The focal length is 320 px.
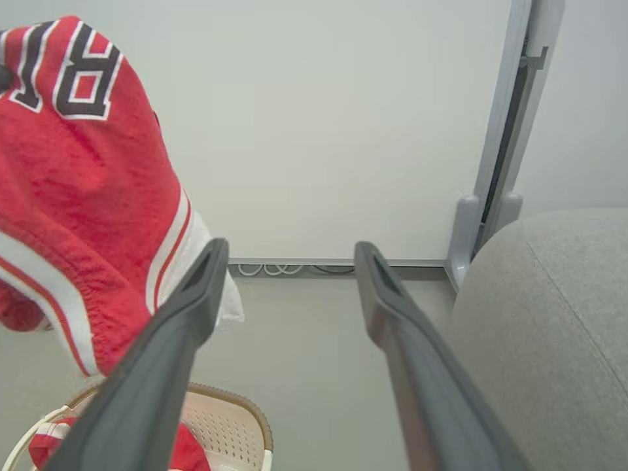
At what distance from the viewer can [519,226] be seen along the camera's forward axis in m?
0.400

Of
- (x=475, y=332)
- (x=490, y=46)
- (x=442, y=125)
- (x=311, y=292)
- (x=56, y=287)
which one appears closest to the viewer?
(x=56, y=287)

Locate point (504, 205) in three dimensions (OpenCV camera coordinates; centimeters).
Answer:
(38.0, -6.1, 65.7)

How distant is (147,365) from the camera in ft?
0.202

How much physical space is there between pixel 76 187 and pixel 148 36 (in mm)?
536

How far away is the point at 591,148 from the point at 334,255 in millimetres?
524

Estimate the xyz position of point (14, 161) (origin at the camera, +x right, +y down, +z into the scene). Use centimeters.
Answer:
(-12.6, -3.1, 12.3)

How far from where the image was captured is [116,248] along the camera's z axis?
0.152 metres

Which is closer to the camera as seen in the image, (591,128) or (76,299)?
(76,299)

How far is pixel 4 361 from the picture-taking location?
0.633m

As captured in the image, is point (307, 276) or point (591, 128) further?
point (307, 276)

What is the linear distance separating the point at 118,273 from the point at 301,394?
50.2 cm

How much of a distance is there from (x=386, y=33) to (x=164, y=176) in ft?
1.590

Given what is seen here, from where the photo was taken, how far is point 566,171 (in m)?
0.612

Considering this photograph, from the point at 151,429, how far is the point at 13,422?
2.497 ft

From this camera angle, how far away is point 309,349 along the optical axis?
0.649 m

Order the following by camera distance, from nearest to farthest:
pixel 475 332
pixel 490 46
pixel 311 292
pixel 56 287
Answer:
pixel 56 287, pixel 475 332, pixel 490 46, pixel 311 292

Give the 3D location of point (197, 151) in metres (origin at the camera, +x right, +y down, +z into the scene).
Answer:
(-0.237, -0.171, 0.634)

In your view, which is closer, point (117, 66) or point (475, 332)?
point (117, 66)

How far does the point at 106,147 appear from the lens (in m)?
0.147

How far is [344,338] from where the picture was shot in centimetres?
67.0

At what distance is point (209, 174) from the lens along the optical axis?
0.662 meters

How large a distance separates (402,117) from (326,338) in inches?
17.96
